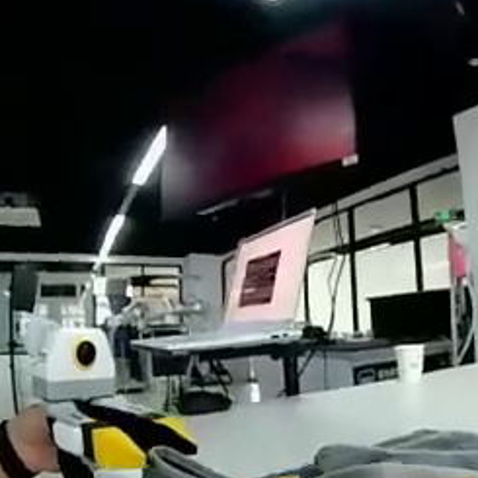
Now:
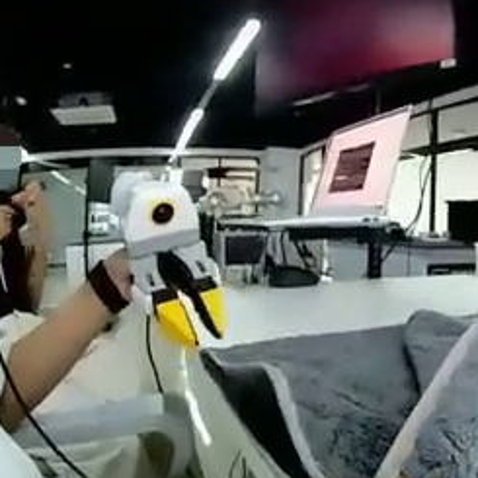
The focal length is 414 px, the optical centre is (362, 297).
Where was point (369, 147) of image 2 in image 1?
[275, 256]
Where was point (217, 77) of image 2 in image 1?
[136, 181]
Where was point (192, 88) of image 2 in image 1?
[112, 193]
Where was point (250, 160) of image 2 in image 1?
[172, 268]
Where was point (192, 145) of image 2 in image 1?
[114, 252]
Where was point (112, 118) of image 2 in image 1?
[37, 221]
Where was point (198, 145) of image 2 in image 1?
[120, 252]
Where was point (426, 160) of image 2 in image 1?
[344, 259]
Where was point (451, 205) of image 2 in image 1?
[373, 302]
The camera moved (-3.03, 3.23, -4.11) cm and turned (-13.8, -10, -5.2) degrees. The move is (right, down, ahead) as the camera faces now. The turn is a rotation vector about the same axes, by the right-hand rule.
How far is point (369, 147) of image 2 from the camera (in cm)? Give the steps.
Match in image 1: (275, 256)
Lens distortion: too large to triangulate
Depth ≈ 88.2 cm
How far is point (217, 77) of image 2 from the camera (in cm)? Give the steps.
Match in image 1: (136, 181)
Lens distortion: too large to triangulate
Depth ≈ 381.6 cm
